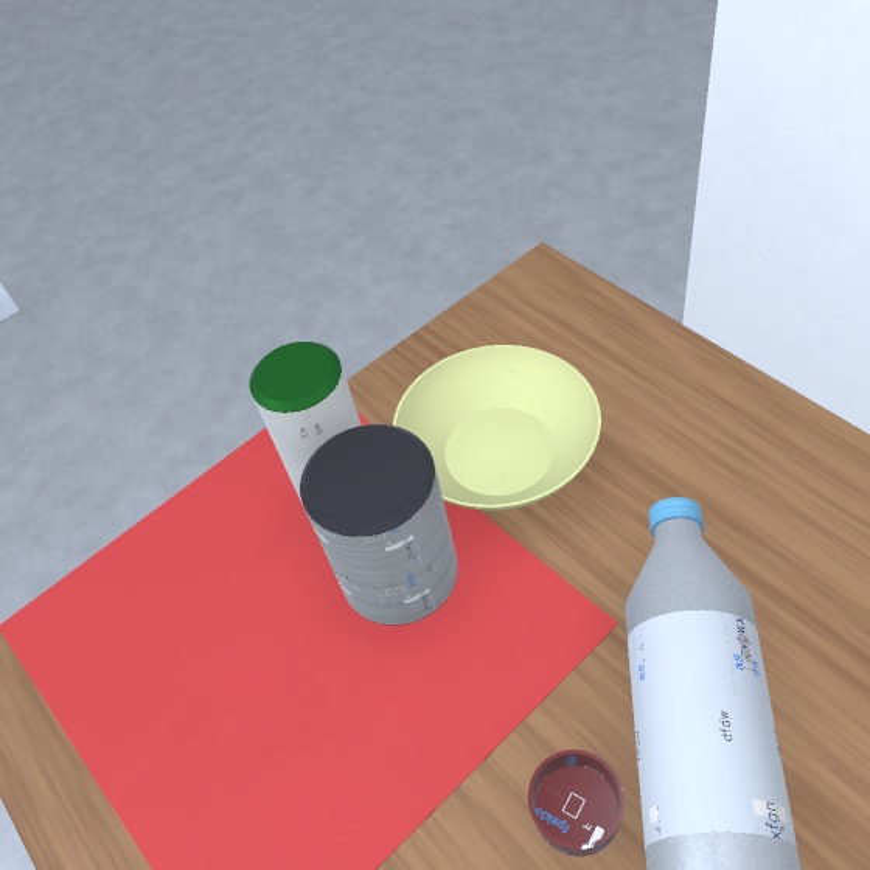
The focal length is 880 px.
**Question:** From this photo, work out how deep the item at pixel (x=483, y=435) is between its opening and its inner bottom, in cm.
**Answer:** about 3.2 centimeters

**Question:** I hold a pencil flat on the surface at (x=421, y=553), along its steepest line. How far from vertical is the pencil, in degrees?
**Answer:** about 0°

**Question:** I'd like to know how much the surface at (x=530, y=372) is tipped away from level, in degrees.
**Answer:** about 50°

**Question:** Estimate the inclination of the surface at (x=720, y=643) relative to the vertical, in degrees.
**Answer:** about 75°

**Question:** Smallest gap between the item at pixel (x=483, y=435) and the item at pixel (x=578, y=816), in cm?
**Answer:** about 14.4 centimeters

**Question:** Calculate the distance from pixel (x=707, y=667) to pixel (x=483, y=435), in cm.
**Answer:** about 23.7 centimeters

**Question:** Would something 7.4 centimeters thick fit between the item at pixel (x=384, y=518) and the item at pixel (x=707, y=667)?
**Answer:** yes

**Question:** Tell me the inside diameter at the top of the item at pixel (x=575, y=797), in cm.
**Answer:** about 4.4 centimeters

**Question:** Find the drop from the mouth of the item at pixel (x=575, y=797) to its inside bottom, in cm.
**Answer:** about 1.6 centimeters

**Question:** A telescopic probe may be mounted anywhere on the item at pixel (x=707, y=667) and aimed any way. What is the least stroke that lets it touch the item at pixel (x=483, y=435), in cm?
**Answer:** about 4.9 centimeters

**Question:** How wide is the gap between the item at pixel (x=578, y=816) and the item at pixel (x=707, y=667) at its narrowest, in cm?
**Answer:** about 0.9 centimeters

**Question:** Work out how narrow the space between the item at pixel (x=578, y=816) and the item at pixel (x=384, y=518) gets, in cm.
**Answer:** about 11.3 centimeters

